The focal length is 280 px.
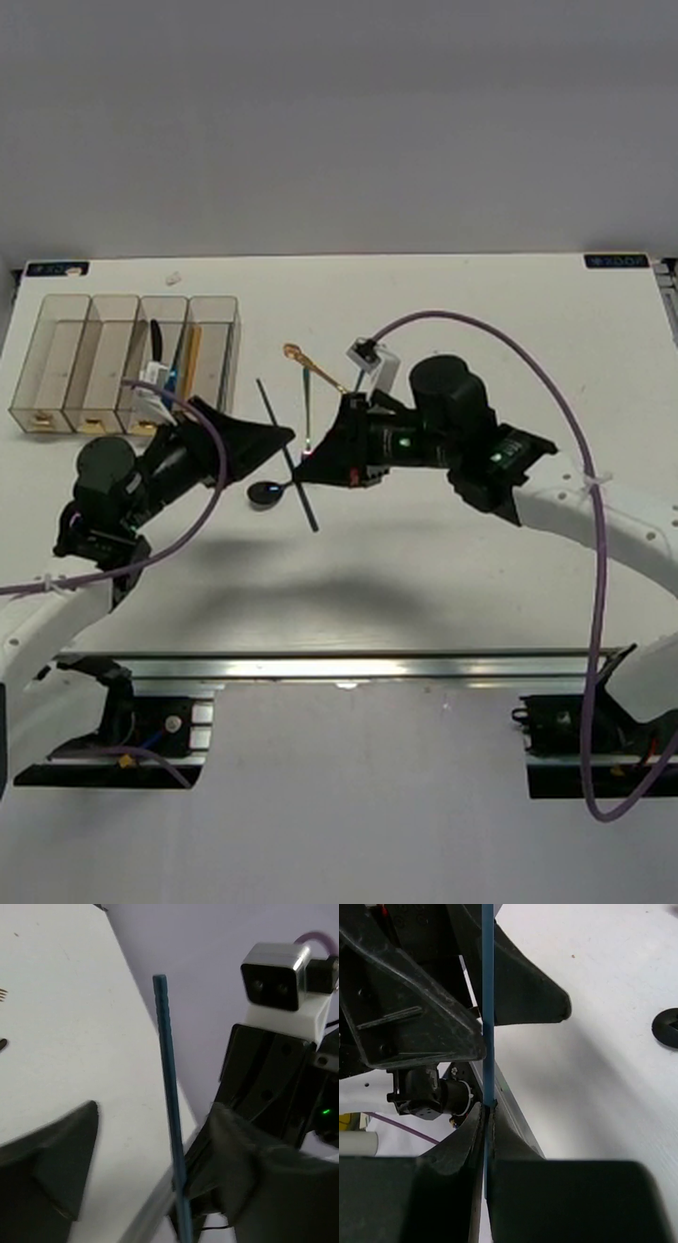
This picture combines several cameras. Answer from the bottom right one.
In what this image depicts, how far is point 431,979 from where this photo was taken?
0.374 ft

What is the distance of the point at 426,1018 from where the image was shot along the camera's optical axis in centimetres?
11.4

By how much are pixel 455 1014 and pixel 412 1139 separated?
0.656m

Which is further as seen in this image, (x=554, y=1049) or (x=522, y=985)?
(x=554, y=1049)

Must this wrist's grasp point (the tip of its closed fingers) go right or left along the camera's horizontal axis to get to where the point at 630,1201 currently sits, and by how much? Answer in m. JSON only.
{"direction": "right", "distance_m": 0.024}

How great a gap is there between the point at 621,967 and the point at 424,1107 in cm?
32.8

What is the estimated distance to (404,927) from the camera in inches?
6.33

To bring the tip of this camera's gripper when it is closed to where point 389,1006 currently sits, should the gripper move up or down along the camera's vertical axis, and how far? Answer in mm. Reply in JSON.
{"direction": "up", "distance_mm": 51}

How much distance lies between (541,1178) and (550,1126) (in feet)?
1.175

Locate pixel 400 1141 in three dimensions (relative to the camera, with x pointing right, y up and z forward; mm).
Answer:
(-294, -184, 741)

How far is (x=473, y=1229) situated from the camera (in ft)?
0.248

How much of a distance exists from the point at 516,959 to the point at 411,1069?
0.309m

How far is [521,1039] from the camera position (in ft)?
1.479

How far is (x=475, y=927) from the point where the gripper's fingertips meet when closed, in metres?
0.108

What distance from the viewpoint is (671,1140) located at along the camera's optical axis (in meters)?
0.270

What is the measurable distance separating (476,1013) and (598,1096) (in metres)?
0.202

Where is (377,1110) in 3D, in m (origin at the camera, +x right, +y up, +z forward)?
(-0.197, -0.055, 0.408)

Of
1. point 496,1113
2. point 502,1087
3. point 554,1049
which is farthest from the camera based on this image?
point 502,1087

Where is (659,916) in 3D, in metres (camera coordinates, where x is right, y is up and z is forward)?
(0.170, 0.177, 0.315)

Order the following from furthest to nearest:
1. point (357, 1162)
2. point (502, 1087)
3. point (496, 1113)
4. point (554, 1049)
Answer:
point (502, 1087) > point (554, 1049) > point (496, 1113) > point (357, 1162)

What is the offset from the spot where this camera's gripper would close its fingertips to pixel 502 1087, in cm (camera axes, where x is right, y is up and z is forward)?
(0.0, -0.6, 32.6)

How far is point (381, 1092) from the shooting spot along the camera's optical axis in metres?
0.398

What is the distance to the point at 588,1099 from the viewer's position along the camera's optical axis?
1.130 ft

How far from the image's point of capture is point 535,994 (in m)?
0.155

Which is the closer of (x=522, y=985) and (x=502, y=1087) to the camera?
(x=522, y=985)

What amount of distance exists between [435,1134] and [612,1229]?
1.974ft

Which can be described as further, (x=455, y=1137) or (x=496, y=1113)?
(x=496, y=1113)
